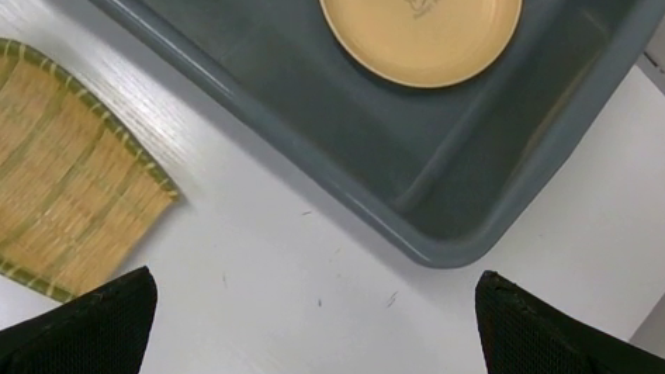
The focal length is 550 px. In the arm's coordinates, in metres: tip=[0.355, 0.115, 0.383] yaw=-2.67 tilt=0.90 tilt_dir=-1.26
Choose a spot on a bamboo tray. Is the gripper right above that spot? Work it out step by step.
Bamboo tray: at (0, 153)
Going straight down, the gripper lands at: (253, 236)
Error right in the picture ≈ -0.214 m
Error up in the picture ≈ 0.071 m
Picture right, in the arm's axes = (cos(yaw), sin(yaw)) = (cos(-2.67), sin(-2.67)) = (-0.891, -0.454)
Picture up, in the arm's axes = (-sin(yaw), cos(yaw)) = (0.454, -0.891)
Move = error right × picture right + error up × picture up = -0.214 × (-0.891, -0.454) + 0.071 × (0.454, -0.891) = (0.223, 0.034) m
Goal = tip + move = (0.355, 0.115) + (0.223, 0.034) = (0.578, 0.149) m
Length of the move = √(0.223² + 0.034²) = 0.226 m
Lined up (within 0.02 m)? 0.226 ≥ 0.02, so no
